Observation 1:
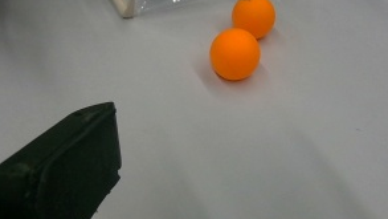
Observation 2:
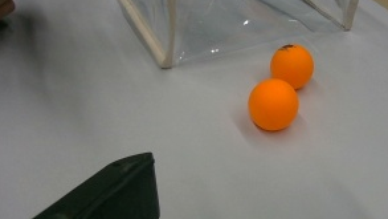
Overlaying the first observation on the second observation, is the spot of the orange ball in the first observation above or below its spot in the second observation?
Above

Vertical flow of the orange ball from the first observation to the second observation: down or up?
Down

